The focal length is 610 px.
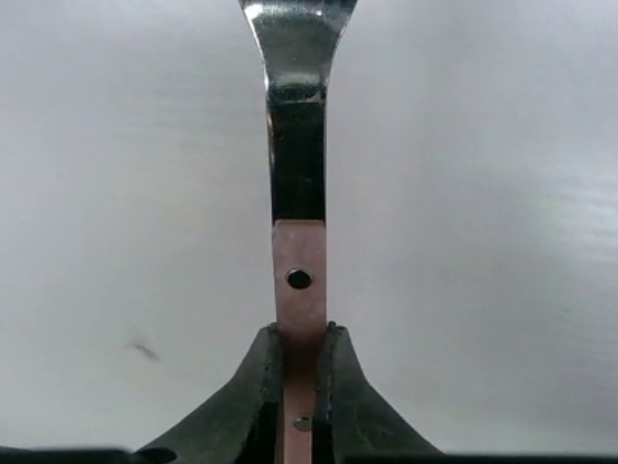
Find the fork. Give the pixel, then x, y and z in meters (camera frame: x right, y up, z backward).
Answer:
(299, 121), at (-0.002, 0.022, -0.121)

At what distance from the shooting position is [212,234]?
0.241 metres

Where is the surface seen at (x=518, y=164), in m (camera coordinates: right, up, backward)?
(0.072, 0.023, -0.206)

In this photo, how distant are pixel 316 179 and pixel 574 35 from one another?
117 mm

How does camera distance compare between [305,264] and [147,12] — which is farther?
[147,12]

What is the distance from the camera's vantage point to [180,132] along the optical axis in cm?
23.0

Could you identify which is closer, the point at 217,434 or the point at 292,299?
the point at 217,434

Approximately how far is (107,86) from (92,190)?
4.3 centimetres

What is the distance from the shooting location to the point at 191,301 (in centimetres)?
25.4

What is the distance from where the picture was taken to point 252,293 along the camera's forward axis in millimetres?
246

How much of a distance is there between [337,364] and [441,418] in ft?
0.497

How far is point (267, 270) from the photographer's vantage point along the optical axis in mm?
241

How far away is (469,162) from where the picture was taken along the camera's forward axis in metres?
0.210

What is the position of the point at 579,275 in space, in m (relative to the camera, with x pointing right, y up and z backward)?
(0.098, -0.016, -0.214)

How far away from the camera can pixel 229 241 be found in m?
0.240

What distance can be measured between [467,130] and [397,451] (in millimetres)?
152

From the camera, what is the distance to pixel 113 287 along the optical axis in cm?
26.0

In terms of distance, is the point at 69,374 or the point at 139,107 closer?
the point at 139,107
